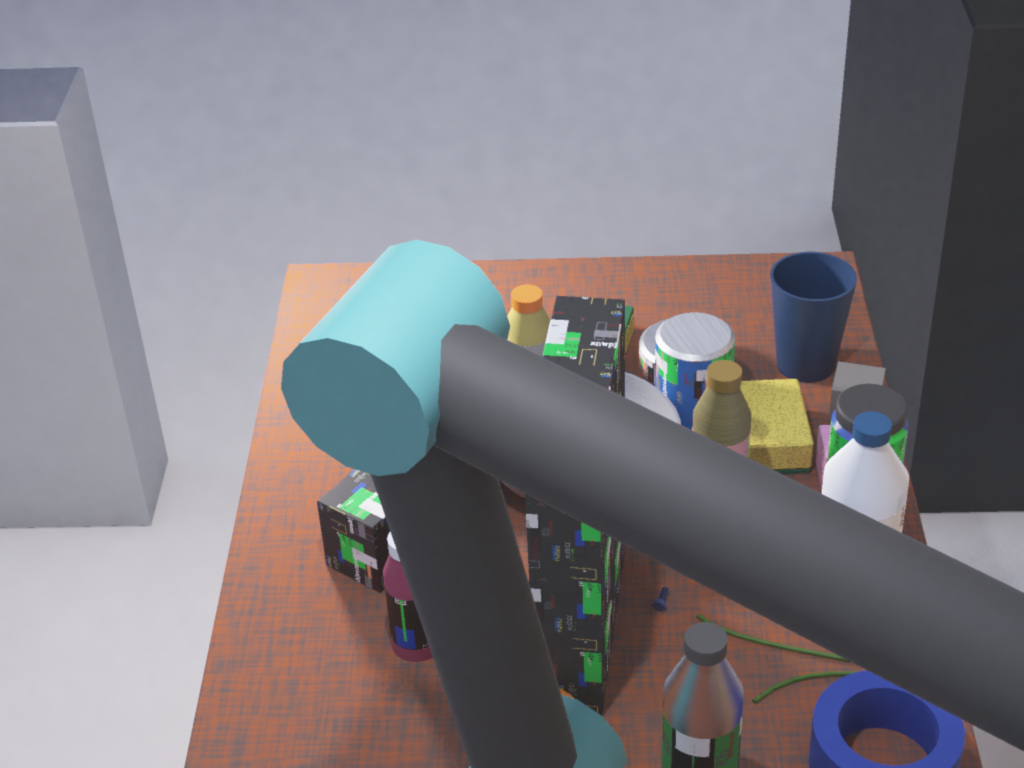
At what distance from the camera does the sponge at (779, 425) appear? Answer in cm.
About 160 centimetres from the camera.
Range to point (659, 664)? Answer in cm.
It's roughly 143 centimetres from the lens.
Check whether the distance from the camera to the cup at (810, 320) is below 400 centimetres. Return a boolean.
True
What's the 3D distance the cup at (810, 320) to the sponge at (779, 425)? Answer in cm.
My estimate is 12 centimetres.
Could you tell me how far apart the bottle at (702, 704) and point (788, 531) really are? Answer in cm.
Somewhere around 36 centimetres.
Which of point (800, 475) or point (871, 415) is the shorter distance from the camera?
Point (871, 415).
